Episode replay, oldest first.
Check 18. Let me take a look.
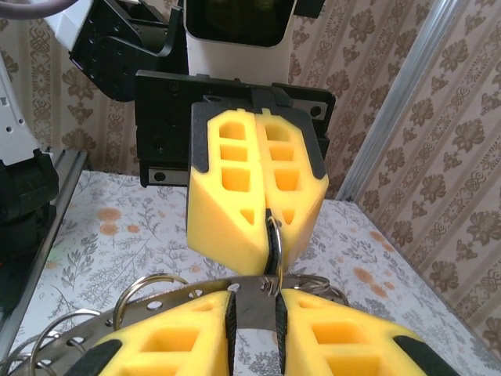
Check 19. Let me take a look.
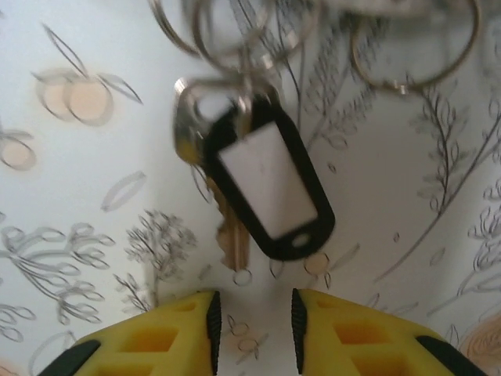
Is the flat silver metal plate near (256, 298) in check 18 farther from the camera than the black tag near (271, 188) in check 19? Yes.
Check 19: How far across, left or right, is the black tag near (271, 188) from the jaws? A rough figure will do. Right: 3 mm.
